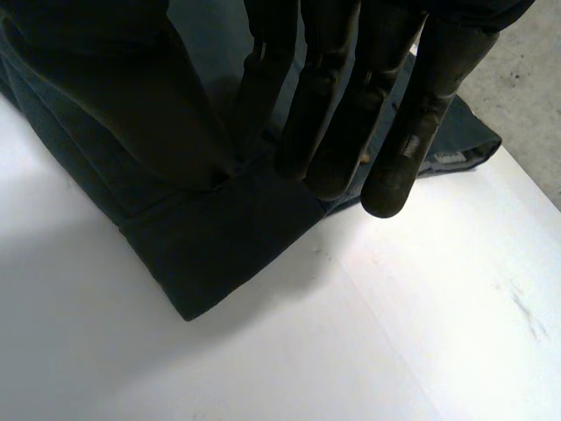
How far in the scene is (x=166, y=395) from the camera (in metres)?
0.106

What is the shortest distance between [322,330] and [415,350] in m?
0.058

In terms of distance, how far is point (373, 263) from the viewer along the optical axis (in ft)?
0.632

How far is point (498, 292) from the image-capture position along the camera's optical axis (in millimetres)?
253

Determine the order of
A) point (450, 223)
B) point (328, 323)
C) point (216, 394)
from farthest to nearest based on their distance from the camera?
point (450, 223)
point (328, 323)
point (216, 394)

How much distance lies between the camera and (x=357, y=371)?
14.8 cm

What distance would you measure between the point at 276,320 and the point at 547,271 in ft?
1.076

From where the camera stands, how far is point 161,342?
0.382 feet

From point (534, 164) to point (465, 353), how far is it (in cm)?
49.8

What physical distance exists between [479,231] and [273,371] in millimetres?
241

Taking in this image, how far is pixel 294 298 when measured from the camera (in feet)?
0.496

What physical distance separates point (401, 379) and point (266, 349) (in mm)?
71

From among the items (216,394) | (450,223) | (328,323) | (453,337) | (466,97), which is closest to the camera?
(216,394)

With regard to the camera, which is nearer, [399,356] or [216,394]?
[216,394]

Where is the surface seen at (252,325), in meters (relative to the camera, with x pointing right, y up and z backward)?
(-0.010, -0.046, -0.135)

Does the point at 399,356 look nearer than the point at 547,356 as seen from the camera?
Yes

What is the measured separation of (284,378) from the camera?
12.9 centimetres

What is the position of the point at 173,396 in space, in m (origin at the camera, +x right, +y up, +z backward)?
(-0.033, -0.059, -0.107)

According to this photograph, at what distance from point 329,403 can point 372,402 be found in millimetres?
23

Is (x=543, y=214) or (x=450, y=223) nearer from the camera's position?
(x=450, y=223)

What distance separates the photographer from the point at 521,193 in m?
0.452

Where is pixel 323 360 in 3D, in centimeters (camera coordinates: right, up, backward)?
(1.9, -6.3, -14.2)

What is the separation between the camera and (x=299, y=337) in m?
0.142
